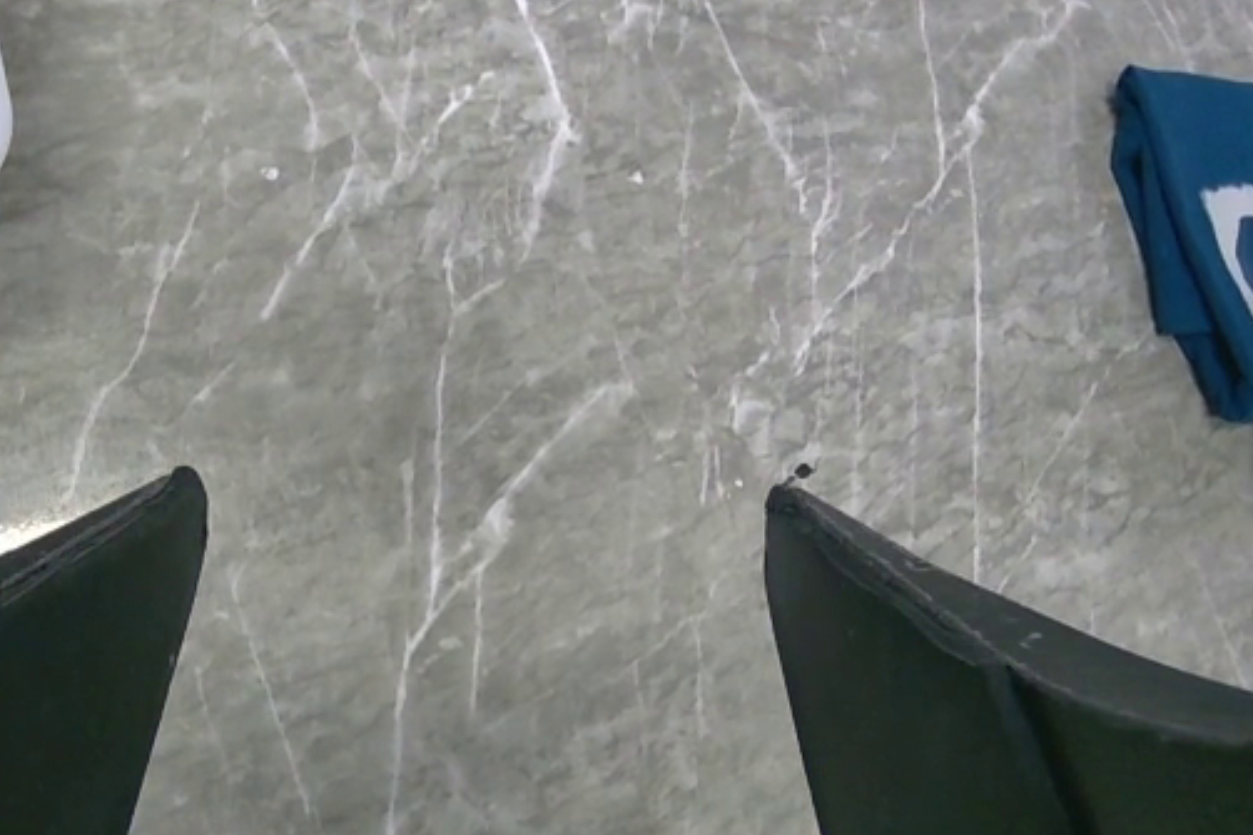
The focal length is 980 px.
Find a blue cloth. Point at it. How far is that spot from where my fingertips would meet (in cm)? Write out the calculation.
Where the fingertips would meet: pixel (480, 504), depth ≈ 14.9 cm
Blue cloth: pixel (1211, 158), depth ≈ 58.6 cm
Forward = object depth − fingertip depth = 58.6 − 14.9 = 43.7 cm
Right of the fingertips ≈ 42.7 cm
Down from the fingertips ≈ -15.7 cm
Total distance = √(forward² + right² + down²) = √(43.7² + 42.7² + (-15.7)²) = 63.1 cm
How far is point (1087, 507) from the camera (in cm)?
52.8
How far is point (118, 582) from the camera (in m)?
0.118
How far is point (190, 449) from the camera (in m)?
0.388
